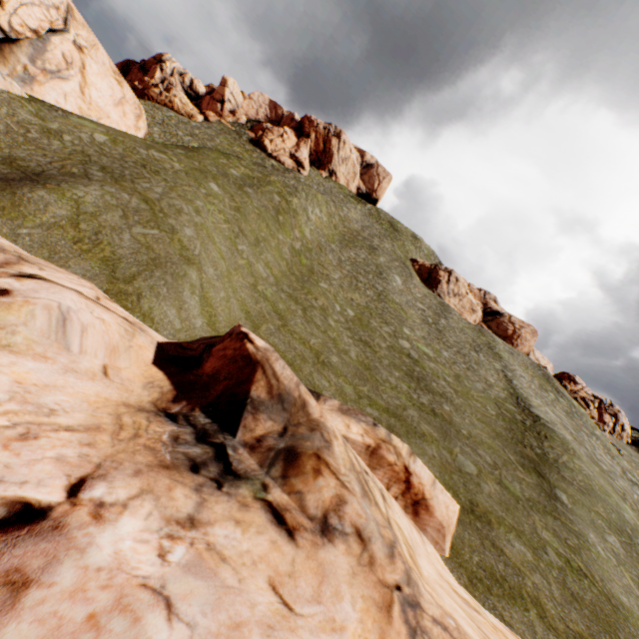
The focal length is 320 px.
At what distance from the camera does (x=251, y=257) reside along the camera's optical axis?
21.6 meters

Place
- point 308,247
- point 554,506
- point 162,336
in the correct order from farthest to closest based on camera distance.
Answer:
1. point 308,247
2. point 554,506
3. point 162,336

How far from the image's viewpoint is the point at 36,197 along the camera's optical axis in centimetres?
1137

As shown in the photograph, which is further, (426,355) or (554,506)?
(426,355)

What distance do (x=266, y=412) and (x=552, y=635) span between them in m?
11.5

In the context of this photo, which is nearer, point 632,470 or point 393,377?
point 393,377

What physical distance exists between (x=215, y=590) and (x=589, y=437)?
42.6 meters

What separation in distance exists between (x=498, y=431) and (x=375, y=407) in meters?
10.9

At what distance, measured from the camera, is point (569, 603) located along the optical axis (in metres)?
11.4

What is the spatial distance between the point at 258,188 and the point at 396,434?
25670 millimetres

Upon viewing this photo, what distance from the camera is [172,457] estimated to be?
6.16 metres

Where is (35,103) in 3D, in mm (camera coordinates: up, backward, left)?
(12125, -17922, 15934)

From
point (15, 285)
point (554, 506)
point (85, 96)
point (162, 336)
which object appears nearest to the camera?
point (15, 285)

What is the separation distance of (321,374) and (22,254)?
1293cm

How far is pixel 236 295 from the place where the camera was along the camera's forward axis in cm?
1691

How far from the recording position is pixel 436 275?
57.2 meters

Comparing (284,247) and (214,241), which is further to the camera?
(284,247)

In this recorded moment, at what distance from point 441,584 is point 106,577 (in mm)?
7410

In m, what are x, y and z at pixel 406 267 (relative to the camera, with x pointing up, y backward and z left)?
(8.89, -54.16, -14.81)

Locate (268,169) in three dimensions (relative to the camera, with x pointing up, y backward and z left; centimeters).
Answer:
(2669, -5675, 913)

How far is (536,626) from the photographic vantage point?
32.9ft

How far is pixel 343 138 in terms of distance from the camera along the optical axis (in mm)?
71250

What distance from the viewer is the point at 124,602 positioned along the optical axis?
336 cm
